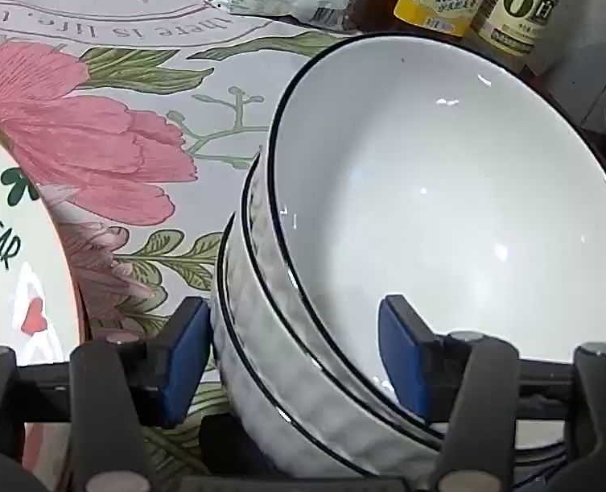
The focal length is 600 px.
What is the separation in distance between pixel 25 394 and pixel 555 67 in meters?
0.626

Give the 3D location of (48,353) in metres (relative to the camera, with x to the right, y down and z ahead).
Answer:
(-0.060, 0.027, 0.134)

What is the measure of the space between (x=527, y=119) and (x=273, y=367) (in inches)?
4.42

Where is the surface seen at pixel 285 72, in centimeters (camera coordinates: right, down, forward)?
(-1.1, -10.7, 36.2)

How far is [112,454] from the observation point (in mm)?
68

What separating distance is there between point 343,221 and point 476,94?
5.8 centimetres

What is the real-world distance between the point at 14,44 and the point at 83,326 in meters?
0.215

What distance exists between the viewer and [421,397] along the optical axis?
0.108 meters

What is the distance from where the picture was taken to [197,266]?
0.761 ft

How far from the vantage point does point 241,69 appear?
1.134 ft

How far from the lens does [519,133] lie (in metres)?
0.180

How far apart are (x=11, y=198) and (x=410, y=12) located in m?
0.354

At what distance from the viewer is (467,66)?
0.568ft

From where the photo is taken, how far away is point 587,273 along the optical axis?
0.170 meters

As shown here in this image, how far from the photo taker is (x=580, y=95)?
62.6 centimetres

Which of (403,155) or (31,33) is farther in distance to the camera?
(31,33)

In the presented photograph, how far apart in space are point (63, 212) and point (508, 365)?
7.29 inches

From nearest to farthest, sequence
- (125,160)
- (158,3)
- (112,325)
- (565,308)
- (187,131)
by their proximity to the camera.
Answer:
(565,308), (112,325), (125,160), (187,131), (158,3)

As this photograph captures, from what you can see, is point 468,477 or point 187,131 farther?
point 187,131

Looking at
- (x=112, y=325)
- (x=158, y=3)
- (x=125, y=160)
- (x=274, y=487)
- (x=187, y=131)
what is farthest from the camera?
(x=158, y=3)

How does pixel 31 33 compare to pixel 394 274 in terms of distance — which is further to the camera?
pixel 31 33

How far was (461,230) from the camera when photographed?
19.2 centimetres

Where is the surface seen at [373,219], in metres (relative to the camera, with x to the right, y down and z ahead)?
(0.022, -0.008, 0.185)
